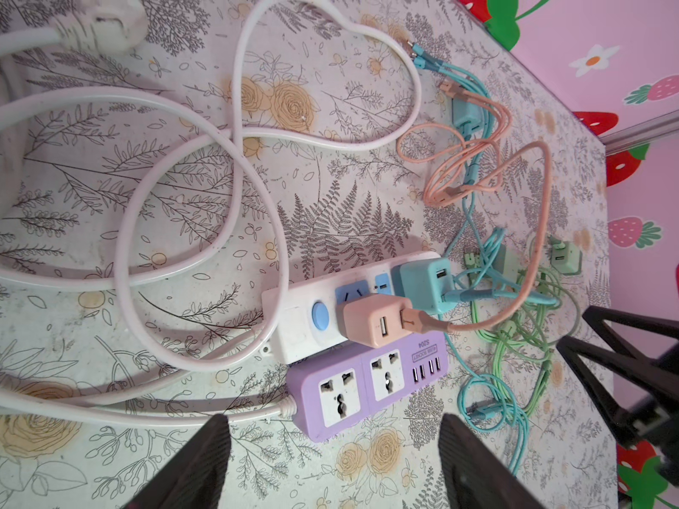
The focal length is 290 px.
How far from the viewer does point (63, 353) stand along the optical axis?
0.163 metres

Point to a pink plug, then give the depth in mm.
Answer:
[370,319], 190 mm

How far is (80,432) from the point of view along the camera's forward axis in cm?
16.2

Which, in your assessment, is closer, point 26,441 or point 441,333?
point 26,441

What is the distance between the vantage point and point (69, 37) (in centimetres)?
15.8

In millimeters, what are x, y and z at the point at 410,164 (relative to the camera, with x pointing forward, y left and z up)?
(329, -80, 94)

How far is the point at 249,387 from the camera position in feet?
0.705

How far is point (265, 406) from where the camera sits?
219 mm

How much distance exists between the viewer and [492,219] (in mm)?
405

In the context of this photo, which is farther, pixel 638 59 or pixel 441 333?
pixel 638 59

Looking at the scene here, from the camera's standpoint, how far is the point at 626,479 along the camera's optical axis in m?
0.580

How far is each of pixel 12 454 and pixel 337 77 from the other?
346 millimetres

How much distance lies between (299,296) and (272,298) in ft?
0.067

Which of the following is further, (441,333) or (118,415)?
(441,333)

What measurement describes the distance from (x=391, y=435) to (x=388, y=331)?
14.8 cm

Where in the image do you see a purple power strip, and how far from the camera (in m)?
[364, 387], 0.233 m

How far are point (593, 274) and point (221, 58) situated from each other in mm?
713

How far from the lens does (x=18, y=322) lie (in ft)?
0.505

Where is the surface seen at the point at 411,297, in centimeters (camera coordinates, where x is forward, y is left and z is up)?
(24.2, -6.1, -3.5)
